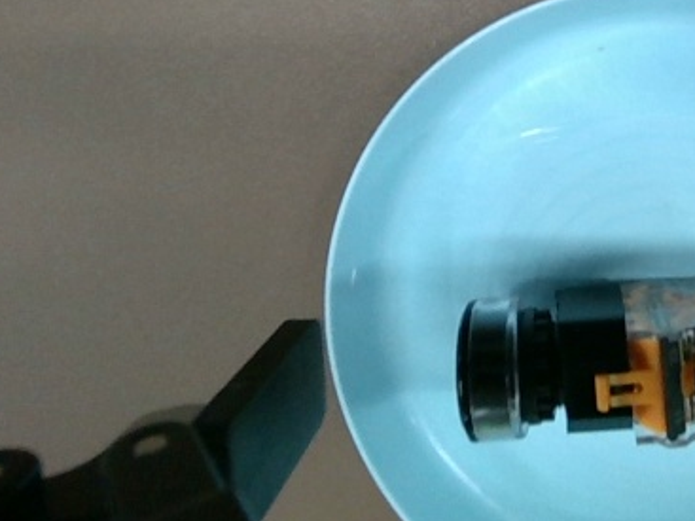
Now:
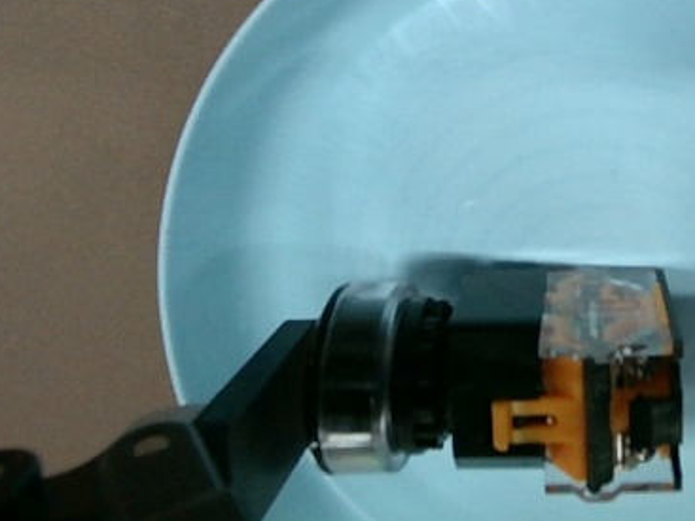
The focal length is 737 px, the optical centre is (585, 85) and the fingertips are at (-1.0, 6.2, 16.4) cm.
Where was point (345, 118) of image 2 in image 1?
[460, 173]
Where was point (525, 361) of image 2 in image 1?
[616, 345]
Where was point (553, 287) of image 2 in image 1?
[628, 294]
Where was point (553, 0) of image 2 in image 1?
[615, 78]
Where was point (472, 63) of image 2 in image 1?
[554, 128]
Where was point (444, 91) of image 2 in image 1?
[533, 151]
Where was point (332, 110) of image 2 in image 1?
[449, 168]
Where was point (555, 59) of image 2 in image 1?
[618, 122]
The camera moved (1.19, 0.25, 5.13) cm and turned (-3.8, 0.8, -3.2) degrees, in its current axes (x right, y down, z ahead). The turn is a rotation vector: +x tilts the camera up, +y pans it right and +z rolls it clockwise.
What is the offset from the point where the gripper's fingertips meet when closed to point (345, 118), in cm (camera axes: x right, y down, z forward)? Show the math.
Match in image 1: (460, 173)
Lens distortion: small
With the camera's turn undone = (460, 173) rotated by (3.8, -0.8, 3.2) degrees = (447, 117)
Parallax in x = 447 - 345 = 102 px
Pixels from centre = 447 - 585 = -138 px
Depth = (focal length * move right - pixels from centre * move ahead) / parallax = (737 * 1.19 - (-138) * 5.13) / 102 = (877.03 - (-707.94)) / 102 = 1584.97 / 102 = 15.5 cm
Right of the camera = (x - centre x) * depth / focal length = (345 - 585) * 15.5 / 737 = -5.0 cm
Down from the camera = (y - centre y) * depth / focal length = (118 - 85) * 15.5 / 737 = 0.7 cm
Offset = (right, down, depth) - fingertips = (-5.0, 0.7, 15.5) - (-1.0, 6.2, 16.4) = (-4.0, -5.5, -0.9) cm
Between the fingers? no
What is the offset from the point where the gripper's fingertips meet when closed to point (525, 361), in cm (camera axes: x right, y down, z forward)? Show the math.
Match in image 1: (616, 345)
Lens distortion: small
With the camera's turn undone = (616, 345) rotated by (3.8, -0.8, 3.2) degrees = (592, 292)
Parallax in y = 292 - 361 = -69 px
Pixels from centre = 292 - 85 = 207 px
Depth = (focal length * move down - pixels from centre * move ahead) / parallax = (737 * 0.25 - 207 * 5.13) / (-69) = (184.25 - 1061.91) / (-69) = -877.66 / (-69) = 12.7 cm
Right of the camera = (x - centre x) * depth / focal length = (525 - 585) * 12.7 / 737 = -1.0 cm
Down from the camera = (y - centre y) * depth / focal length = (361 - 85) * 12.7 / 737 = 4.8 cm
Offset = (right, down, depth) - fingertips = (-1.0, 4.8, 12.7) - (-1.0, 6.2, 16.4) = (0.0, -1.4, -3.7) cm
Between the fingers? maybe
